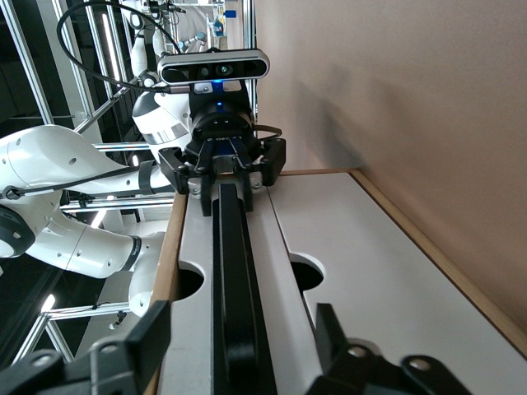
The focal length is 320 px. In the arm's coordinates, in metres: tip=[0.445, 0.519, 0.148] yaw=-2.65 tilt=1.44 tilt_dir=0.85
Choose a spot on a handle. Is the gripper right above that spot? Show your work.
Handle: pixel (235, 263)
Going straight down, the gripper lands at: (504, 282)
Offset right in the picture ~ -0.020 m
Offset up in the picture ~ 0.018 m
Picture right, in the arm's axes = (cos(yaw), sin(yaw)) = (cos(-2.65), sin(-2.65)) = (-0.882, -0.472)
Picture up, in the arm's axes = (-sin(yaw), cos(yaw)) = (0.472, -0.882)
Move = offset right * picture right + offset up * picture up = -0.020 * (-0.882, -0.472) + 0.018 * (0.472, -0.882) = (0.026, -0.006) m
Goal = tip + move = (0.445, 0.519) + (0.026, -0.006) = (0.471, 0.513) m
Length of the move = sqrt(0.026**2 + (-0.006)**2) = 0.027 m
Lined up (within 0.02 m)? 0.027 >= 0.02, so no
